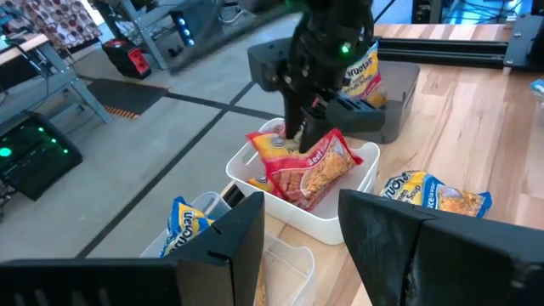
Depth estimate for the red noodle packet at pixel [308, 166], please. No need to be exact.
37 cm, roughly.
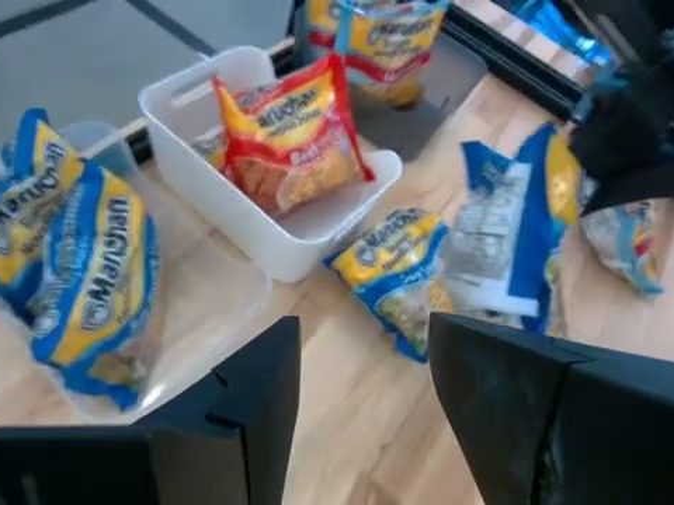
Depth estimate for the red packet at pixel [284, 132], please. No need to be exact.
37 cm, roughly.
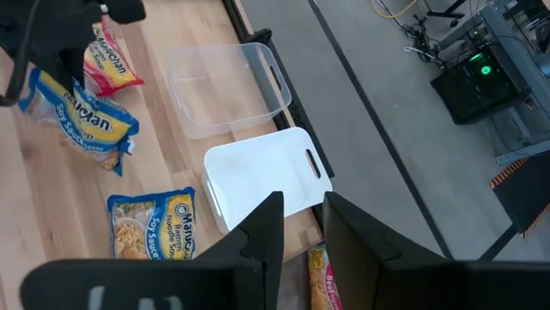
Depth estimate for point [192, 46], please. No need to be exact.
56 cm, roughly.
